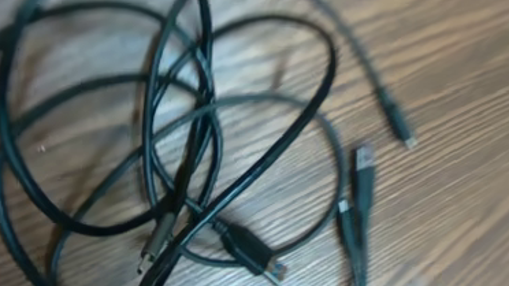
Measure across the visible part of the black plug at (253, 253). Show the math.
Actual span ~ 4.7 cm
Edge pixels: (221, 226), (282, 278)
Apparent span = sqrt((282 - 221)**2 + (278 - 226)**2) = 80 px
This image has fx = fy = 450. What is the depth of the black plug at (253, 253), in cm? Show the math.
Depth = focal length * actual span / apparent span = 450 * 4.7 / 80 = 26.4 cm
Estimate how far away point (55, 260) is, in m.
0.214
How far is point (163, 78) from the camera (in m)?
0.222
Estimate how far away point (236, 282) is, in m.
0.250
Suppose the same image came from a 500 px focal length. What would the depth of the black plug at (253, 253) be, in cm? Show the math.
Depth = focal length * actual span / apparent span = 500 * 4.7 / 80 = 29.4 cm
